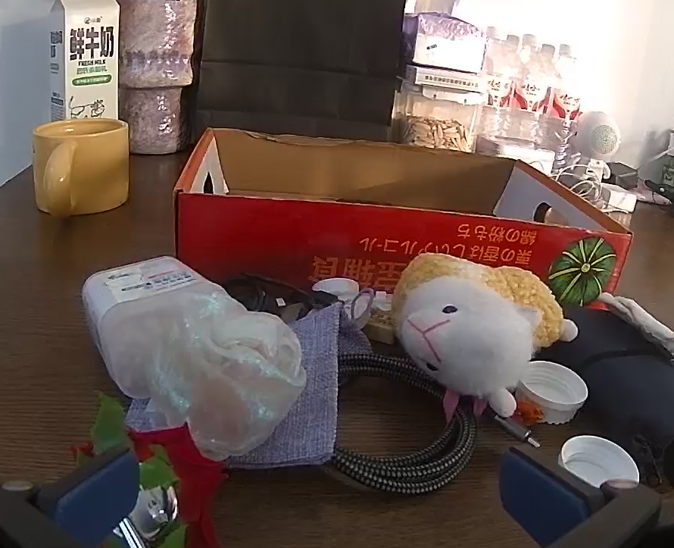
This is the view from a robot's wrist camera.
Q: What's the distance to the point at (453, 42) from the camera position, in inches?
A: 26.7
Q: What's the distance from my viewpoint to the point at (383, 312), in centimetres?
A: 35.1
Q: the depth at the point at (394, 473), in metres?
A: 0.225
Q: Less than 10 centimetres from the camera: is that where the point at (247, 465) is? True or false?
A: false
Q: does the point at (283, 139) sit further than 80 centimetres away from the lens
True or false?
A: false
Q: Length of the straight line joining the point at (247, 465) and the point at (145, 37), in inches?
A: 23.7
